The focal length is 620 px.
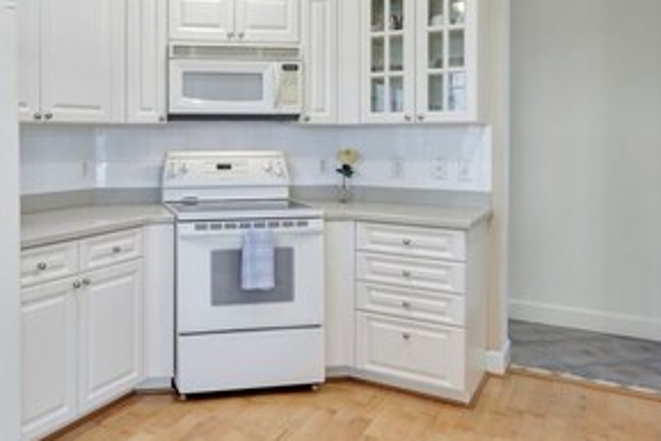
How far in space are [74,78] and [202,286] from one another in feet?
4.15

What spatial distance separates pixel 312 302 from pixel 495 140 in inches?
56.2

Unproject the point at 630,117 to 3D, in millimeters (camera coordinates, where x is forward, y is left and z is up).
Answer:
(4684, -1904, 721)

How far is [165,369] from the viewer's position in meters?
3.25

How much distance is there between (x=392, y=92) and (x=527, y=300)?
209 centimetres

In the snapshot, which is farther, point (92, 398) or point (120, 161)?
point (120, 161)

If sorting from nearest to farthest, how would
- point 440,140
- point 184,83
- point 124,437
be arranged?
point 124,437 < point 184,83 < point 440,140

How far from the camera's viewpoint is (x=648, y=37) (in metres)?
4.57

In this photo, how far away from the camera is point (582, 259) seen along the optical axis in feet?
16.1

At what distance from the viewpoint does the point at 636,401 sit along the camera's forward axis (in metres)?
3.80

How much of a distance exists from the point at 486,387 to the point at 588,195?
5.73 ft

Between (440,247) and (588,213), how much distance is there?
73.9 inches

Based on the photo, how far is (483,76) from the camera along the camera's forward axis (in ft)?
12.3

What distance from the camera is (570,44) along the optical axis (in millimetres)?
4743

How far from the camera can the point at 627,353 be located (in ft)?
14.8

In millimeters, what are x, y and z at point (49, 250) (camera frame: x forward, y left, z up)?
(2517, 1215, -135)

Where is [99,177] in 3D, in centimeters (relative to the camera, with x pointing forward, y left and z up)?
(355, 140, 26)

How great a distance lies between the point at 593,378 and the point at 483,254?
0.93 m

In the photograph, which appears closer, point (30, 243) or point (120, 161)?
point (30, 243)

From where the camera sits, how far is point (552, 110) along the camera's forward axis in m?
4.86

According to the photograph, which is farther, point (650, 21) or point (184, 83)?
point (650, 21)

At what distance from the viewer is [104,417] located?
3001mm

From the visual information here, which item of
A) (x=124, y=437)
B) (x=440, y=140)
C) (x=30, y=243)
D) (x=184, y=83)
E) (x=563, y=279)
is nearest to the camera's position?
(x=30, y=243)
